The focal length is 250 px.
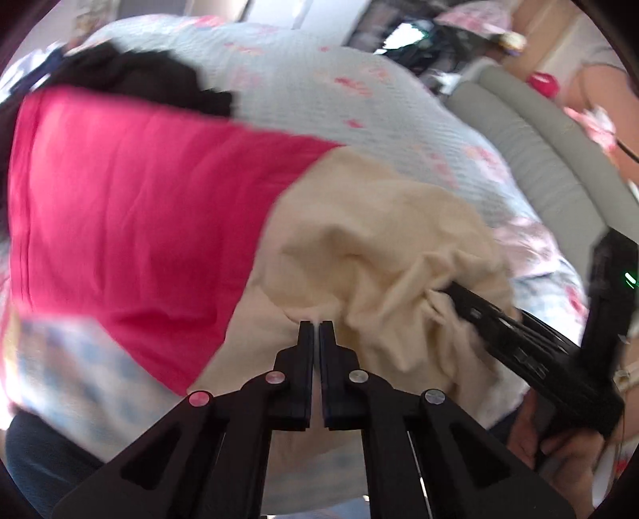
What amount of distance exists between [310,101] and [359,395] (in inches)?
20.36

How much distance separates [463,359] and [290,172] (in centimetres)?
15.5

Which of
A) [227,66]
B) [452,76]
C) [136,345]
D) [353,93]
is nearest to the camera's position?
[136,345]

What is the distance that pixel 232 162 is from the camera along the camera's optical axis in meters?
0.137

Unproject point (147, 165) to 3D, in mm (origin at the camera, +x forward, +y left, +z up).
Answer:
(124, 109, 64)

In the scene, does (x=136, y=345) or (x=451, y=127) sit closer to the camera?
(x=136, y=345)

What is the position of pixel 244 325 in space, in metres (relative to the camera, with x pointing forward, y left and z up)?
(0.119, 0.035, -0.031)

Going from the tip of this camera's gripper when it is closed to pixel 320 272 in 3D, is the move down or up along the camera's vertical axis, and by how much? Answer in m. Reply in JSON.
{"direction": "up", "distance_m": 0.031}

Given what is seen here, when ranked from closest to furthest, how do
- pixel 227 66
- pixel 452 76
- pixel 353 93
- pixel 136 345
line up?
pixel 136 345, pixel 227 66, pixel 353 93, pixel 452 76

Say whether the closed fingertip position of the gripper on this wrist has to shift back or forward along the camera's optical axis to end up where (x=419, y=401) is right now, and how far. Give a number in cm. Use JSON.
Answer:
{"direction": "back", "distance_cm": 6.6}

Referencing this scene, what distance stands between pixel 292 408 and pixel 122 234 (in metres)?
0.138

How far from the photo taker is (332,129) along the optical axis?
1.263 feet

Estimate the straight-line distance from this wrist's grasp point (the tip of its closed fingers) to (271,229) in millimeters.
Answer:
58

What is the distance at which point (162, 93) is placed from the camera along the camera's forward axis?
180 mm

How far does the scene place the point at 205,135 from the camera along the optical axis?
0.137 meters

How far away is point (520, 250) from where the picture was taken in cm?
35.5

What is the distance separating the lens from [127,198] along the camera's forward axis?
0.394 ft

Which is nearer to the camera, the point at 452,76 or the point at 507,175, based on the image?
the point at 507,175

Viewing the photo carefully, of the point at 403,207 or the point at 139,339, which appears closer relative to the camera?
the point at 139,339

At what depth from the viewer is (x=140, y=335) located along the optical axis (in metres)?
0.116

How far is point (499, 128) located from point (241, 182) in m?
1.245

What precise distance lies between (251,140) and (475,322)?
0.179m

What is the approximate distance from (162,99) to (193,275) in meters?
0.212

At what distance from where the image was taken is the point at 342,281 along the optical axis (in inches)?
5.22

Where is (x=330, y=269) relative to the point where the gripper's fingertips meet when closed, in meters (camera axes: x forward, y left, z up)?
(0.001, -0.009, 0.032)

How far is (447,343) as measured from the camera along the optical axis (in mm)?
124

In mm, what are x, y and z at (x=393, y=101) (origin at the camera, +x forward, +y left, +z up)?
(663, -261, 539)
